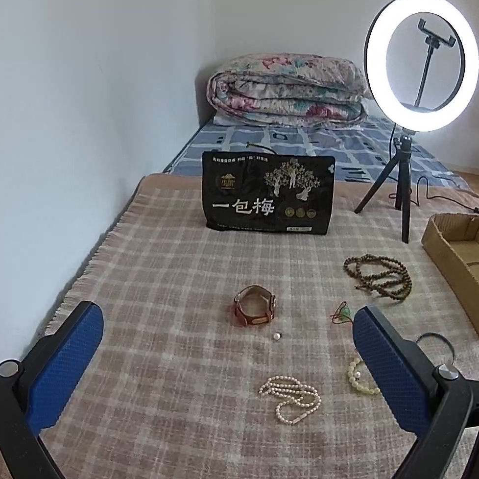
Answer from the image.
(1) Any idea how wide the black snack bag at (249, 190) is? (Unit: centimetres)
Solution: 14.4 cm.
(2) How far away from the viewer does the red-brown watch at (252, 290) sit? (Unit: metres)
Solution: 0.424 m.
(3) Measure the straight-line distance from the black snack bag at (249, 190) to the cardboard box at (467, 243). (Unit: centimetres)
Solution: 48.1 cm.
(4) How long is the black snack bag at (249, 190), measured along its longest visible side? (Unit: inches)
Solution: 9.3 in.
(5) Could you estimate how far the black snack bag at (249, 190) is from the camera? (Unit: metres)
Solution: 0.545 m.
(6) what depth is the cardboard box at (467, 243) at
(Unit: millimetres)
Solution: 482 mm.
